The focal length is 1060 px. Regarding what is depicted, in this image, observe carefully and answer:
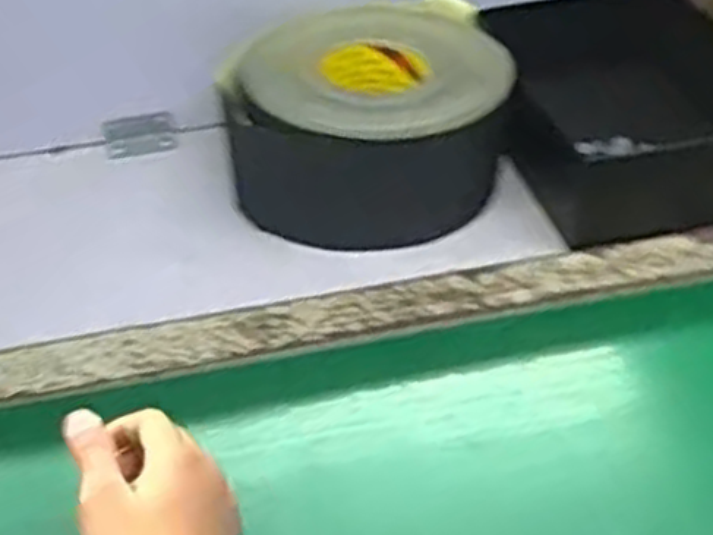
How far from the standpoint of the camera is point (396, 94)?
787 mm

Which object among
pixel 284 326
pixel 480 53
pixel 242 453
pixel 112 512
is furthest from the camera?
pixel 480 53

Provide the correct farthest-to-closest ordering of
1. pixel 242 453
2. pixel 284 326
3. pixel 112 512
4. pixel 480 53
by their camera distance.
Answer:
pixel 480 53 > pixel 284 326 > pixel 242 453 > pixel 112 512

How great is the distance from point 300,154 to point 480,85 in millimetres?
139

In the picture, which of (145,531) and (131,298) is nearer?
(145,531)

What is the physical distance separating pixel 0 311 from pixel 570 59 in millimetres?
496

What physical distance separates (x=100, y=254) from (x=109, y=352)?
9.0cm

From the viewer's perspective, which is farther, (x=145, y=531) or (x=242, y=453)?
(x=242, y=453)

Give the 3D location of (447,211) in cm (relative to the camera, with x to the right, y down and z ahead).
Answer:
(6.8, -4.2, 80.7)

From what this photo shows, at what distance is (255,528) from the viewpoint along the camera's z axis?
62.9cm

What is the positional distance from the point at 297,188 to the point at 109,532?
0.33 meters

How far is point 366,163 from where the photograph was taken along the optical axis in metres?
0.78

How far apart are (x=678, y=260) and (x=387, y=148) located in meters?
0.23

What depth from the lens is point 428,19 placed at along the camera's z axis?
862 millimetres

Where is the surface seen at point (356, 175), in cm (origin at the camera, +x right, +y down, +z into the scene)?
(0.0, -6.8, 78.0)

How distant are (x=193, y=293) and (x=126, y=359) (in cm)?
10.4

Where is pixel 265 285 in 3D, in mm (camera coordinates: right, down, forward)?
(-69, 13, 799)

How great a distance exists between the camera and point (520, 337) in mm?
746

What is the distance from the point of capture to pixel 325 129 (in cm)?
76.7

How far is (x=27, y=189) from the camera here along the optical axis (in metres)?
0.73

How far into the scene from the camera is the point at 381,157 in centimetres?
77.7

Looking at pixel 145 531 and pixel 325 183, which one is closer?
pixel 145 531

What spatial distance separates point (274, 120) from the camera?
2.482 feet
